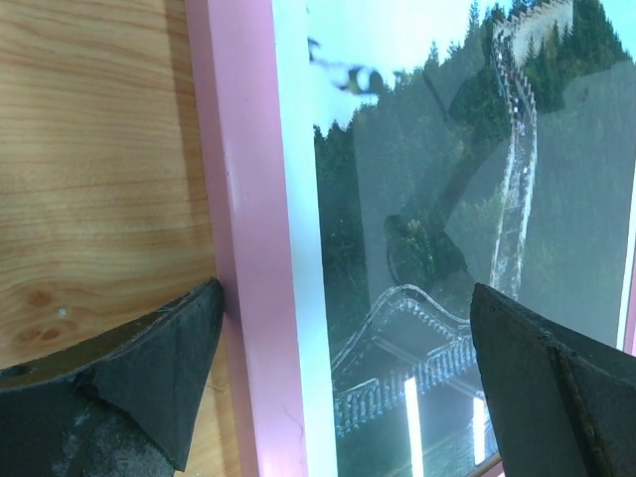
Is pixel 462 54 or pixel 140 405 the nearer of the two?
pixel 140 405

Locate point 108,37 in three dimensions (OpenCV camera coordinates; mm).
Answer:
(-60, -58, 128)

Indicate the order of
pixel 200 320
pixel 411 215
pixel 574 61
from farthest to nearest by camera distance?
pixel 574 61
pixel 411 215
pixel 200 320

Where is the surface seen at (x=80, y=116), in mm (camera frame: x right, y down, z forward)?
(-68, -35, 128)

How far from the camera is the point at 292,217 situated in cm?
15.3

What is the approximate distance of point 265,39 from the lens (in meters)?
0.139

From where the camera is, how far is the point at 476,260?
21.3 centimetres

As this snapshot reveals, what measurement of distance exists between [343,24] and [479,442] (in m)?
0.226

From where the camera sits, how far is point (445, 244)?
0.652ft

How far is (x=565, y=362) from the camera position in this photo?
0.270ft

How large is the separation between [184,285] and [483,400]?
0.178m

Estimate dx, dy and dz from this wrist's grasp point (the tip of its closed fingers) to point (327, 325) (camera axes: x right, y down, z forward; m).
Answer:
(-0.006, 0.015, 0.020)

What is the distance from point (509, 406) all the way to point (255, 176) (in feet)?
0.336

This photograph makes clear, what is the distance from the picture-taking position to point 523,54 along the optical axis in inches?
8.17

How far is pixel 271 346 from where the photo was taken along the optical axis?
157mm

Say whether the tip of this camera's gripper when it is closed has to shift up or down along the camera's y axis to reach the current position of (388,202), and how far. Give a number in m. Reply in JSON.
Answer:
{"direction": "up", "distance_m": 0.034}

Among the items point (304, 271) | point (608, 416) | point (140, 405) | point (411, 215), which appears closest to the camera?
point (608, 416)

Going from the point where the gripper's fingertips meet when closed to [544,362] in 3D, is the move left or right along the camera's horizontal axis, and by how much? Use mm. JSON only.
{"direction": "right", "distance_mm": 40}

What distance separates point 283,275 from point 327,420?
0.067 m

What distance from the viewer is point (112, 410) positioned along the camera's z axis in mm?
81

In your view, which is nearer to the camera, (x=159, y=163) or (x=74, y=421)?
(x=74, y=421)

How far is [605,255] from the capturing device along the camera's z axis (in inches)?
11.31

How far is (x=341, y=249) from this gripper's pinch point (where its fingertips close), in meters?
0.024

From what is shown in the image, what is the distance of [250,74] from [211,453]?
138mm

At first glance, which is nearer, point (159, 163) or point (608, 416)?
point (608, 416)

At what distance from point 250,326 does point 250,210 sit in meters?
0.041

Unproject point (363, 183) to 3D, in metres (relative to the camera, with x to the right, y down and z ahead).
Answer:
(0.018, -0.022, 0.168)
